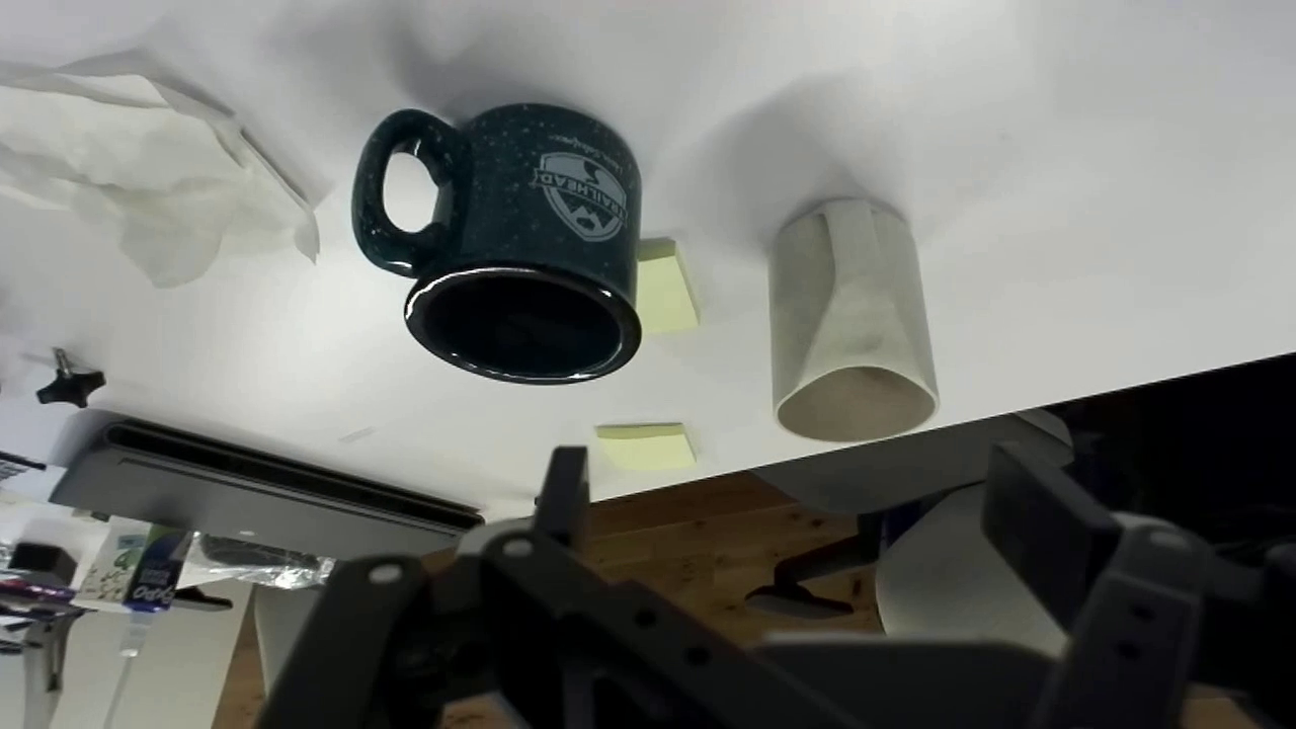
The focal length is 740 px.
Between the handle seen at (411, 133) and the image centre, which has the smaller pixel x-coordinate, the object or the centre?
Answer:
the object
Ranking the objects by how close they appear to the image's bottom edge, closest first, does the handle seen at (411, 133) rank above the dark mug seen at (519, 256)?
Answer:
no
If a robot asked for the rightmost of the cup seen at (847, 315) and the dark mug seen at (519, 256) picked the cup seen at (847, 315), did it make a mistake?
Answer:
no
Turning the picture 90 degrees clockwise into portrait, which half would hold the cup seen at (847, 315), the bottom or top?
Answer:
bottom
